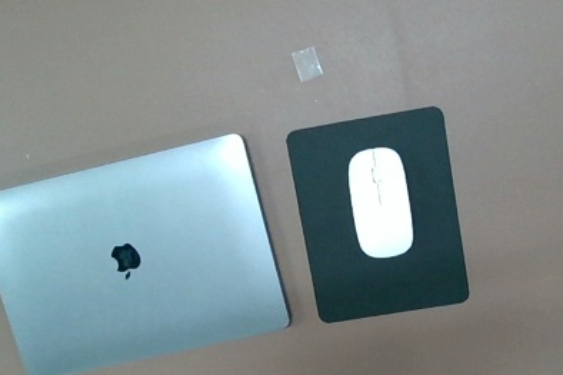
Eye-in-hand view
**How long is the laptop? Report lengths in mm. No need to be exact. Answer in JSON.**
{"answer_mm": 303}

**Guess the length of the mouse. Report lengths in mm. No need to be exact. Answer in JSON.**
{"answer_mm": 115}

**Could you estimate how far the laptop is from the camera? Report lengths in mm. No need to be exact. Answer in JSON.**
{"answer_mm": 586}

